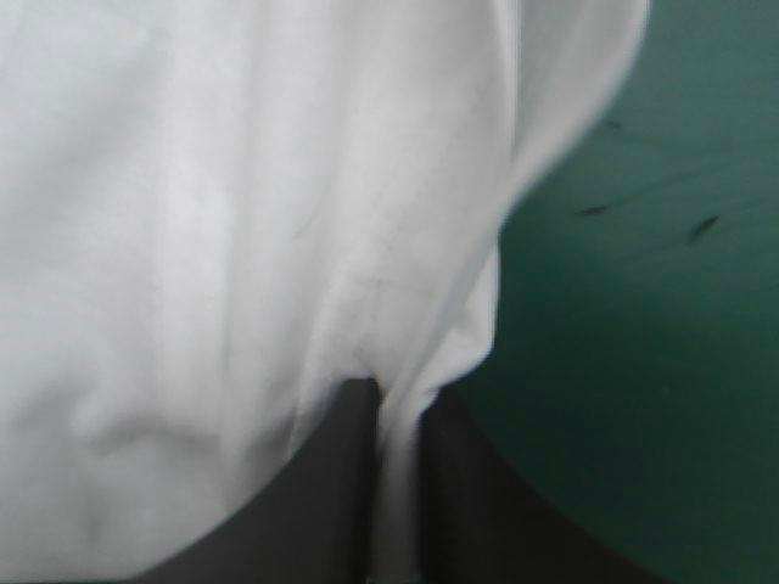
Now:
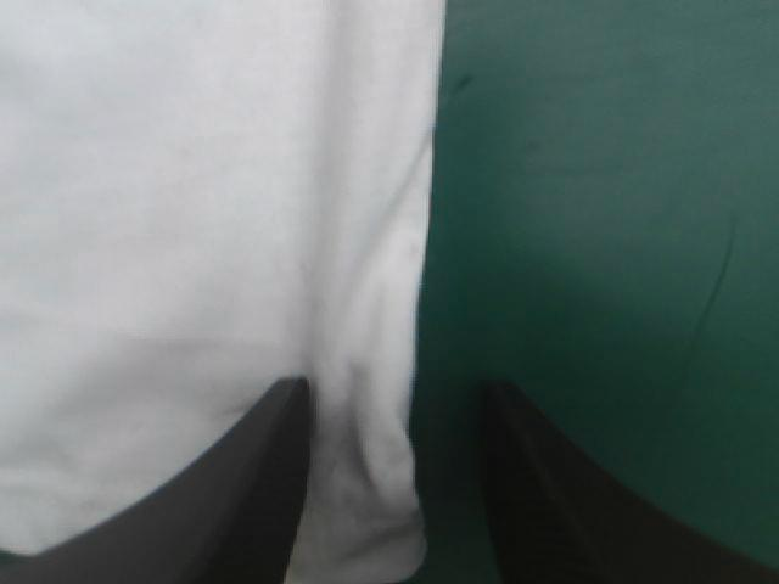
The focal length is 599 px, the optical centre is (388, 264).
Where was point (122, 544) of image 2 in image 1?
on the gripper
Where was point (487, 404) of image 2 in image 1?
on the gripper
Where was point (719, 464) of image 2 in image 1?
out of view
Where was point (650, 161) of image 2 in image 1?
out of view
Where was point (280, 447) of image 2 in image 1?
on the gripper
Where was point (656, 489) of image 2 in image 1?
out of view
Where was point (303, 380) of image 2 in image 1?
on the gripper
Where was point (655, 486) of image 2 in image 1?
out of view
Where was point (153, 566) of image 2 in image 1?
on the gripper
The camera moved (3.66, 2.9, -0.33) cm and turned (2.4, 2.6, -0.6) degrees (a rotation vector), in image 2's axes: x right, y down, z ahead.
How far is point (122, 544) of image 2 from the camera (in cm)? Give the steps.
In image 1: it moves with the camera, so can't triangulate
Depth ≈ 6.5 cm
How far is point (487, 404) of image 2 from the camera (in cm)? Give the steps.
In image 1: it moves with the camera, so can't triangulate
Depth ≈ 11.3 cm
